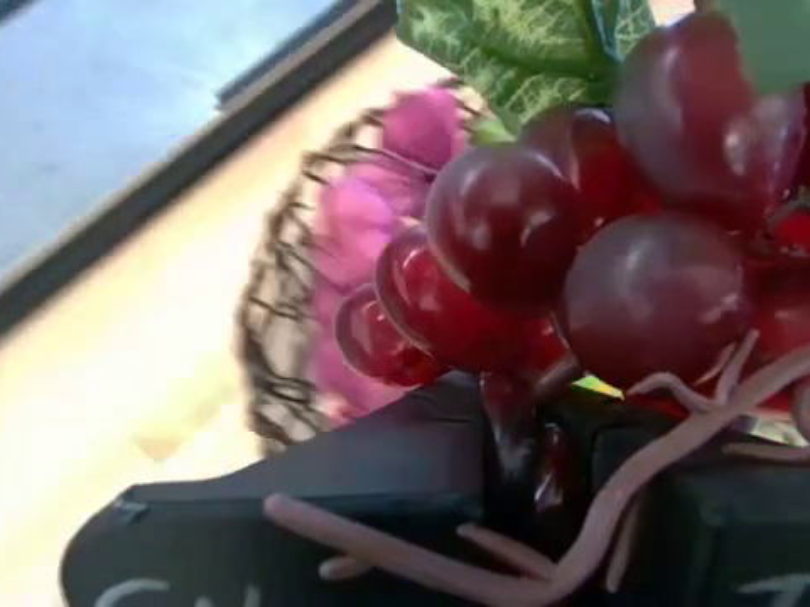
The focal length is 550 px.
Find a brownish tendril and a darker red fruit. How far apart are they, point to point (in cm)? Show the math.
Brownish tendril: pixel (394, 555), depth ≈ 3.9 cm
Darker red fruit: pixel (712, 137), depth ≈ 6.7 cm
Difference in the image plane ≈ 5.4 cm
Depth difference = 6.7 - 3.9 = 2.8 cm
Straight-line distance = √(difference in the image plane² + depth difference²) = √(5.4² + 2.8²) = 6.1 cm
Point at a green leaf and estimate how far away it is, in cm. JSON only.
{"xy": [805, 36], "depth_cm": 6.2}
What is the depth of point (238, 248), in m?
0.402
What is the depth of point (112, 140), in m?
1.312
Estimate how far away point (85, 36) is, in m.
1.380
